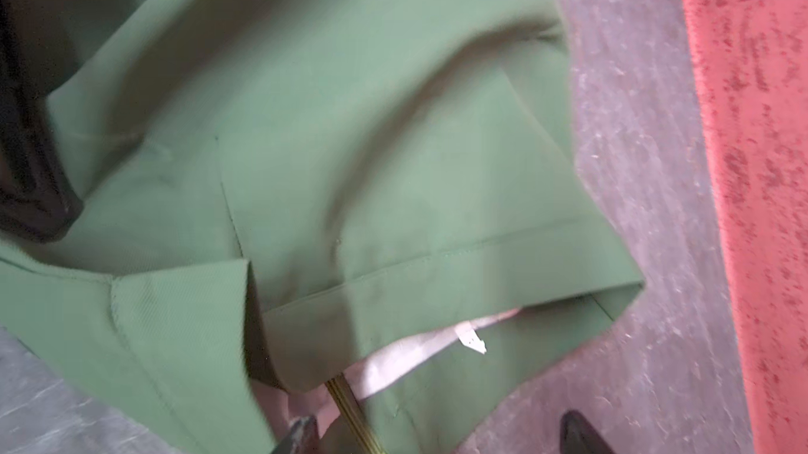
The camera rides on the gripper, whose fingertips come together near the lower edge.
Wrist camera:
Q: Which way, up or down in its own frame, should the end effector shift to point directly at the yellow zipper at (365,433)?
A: down
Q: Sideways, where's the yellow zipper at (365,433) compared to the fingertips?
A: 1.5 inches left
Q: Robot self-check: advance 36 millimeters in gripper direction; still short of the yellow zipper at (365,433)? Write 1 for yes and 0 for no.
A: 1
